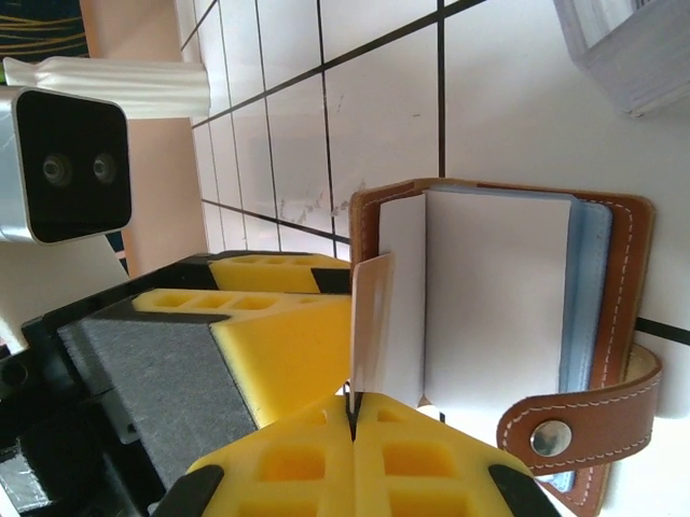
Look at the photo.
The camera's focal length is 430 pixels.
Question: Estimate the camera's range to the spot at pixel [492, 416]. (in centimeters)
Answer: roughly 15.0 cm

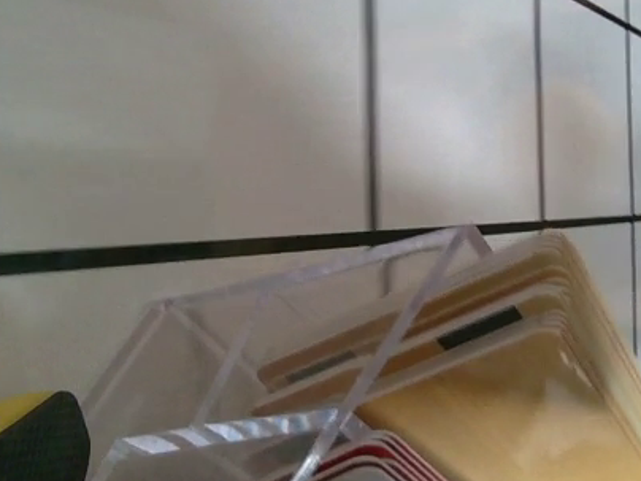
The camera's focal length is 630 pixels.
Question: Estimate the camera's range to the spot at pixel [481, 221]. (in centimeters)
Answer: roughly 21.1 cm

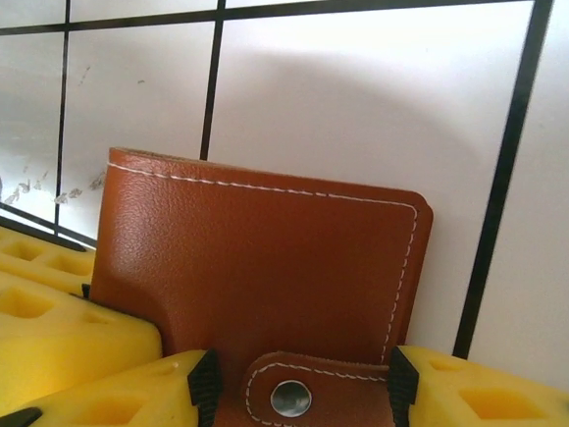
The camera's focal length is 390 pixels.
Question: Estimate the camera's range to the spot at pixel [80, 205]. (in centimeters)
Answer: roughly 19.2 cm

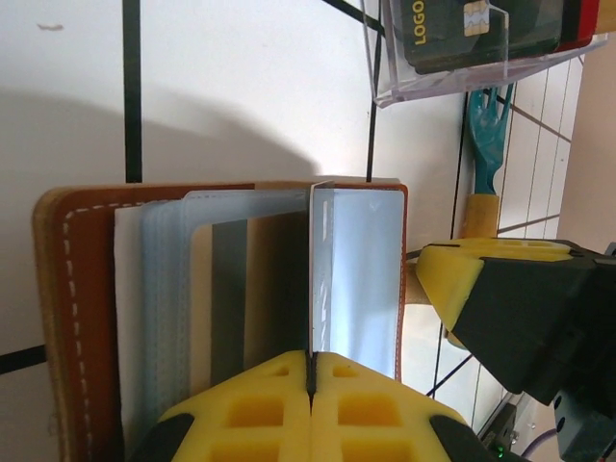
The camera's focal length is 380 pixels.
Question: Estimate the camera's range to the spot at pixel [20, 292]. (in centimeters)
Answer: roughly 7.6 cm

